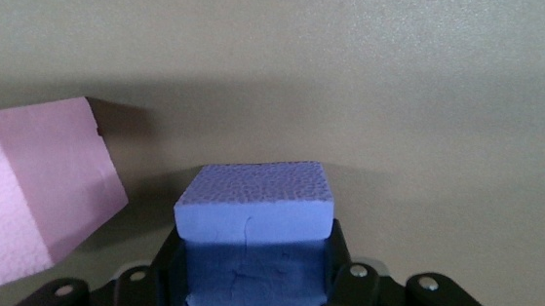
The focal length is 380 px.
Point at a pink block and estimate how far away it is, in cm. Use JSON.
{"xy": [45, 185], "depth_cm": 14.5}
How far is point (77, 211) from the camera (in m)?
0.158
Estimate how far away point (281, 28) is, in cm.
18.8
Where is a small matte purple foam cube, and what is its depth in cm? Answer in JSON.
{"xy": [277, 202], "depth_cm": 13.4}
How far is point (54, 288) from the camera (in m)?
0.104
